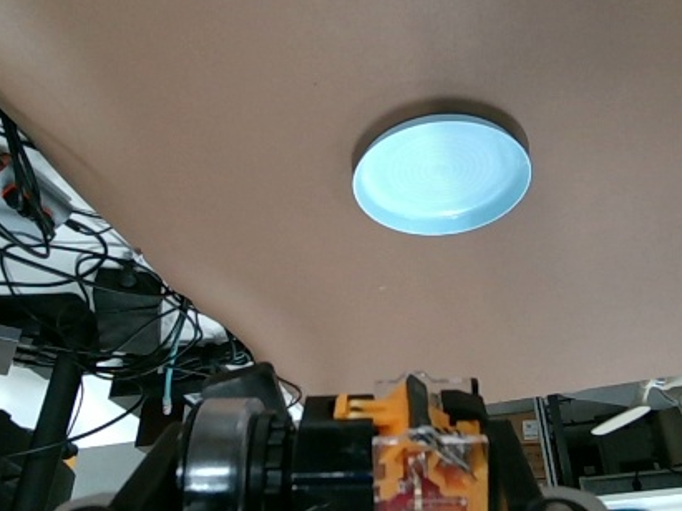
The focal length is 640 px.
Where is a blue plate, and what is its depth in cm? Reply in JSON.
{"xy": [442, 176], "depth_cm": 69.4}
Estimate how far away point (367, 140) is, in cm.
65.1
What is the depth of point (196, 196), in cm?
71.1
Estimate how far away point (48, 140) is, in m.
0.63
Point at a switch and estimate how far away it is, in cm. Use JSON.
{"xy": [420, 506], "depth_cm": 13.0}
